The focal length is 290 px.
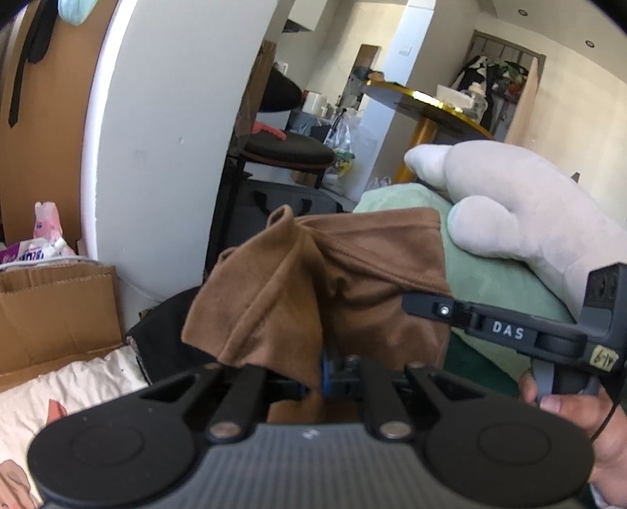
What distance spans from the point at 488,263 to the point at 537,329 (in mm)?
234

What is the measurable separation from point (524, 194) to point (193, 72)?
1.612 ft

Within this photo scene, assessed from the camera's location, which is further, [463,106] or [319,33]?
[319,33]

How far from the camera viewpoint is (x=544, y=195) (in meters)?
0.253

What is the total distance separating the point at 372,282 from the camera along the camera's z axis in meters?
0.196

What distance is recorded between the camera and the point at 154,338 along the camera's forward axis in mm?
408

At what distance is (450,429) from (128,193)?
1.617 feet

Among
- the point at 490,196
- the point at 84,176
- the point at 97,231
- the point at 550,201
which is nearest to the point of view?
the point at 550,201

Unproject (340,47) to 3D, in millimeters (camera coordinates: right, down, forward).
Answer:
(334, -2646, 2509)

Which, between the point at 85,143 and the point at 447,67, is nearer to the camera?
the point at 85,143

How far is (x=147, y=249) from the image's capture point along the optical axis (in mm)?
466

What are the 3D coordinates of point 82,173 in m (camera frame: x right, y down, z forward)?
(-0.517, -0.240, 0.470)

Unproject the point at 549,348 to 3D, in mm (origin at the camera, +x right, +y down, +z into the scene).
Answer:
(138, 40, 122)

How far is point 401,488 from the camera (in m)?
0.041

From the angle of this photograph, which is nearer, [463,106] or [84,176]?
[84,176]

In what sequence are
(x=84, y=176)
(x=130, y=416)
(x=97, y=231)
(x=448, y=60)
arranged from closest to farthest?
(x=130, y=416), (x=97, y=231), (x=84, y=176), (x=448, y=60)

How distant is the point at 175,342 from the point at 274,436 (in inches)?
17.00

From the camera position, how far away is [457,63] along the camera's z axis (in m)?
1.740

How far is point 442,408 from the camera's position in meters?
0.064

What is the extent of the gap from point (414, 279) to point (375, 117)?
1979 millimetres

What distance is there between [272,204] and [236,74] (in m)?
0.450

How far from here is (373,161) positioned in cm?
186.5

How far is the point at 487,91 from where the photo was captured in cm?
169.9
